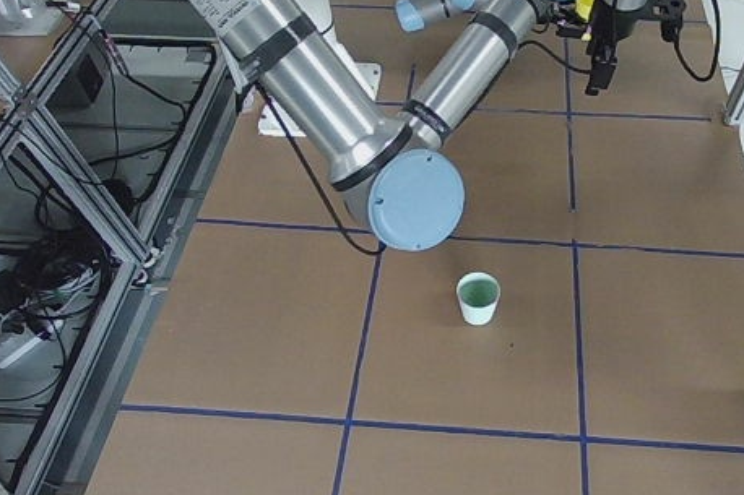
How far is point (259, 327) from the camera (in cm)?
113.1
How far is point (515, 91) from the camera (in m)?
1.516
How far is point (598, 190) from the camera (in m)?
1.329
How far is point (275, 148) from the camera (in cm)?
139.4
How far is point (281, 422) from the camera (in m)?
1.023
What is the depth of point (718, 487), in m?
0.963
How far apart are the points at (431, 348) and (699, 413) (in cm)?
48.2
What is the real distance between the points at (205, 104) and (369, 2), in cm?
117.1
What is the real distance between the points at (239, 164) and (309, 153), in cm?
15.7
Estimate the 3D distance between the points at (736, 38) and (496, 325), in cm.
128.6
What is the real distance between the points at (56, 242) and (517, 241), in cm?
174.5
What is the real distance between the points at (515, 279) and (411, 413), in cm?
33.4
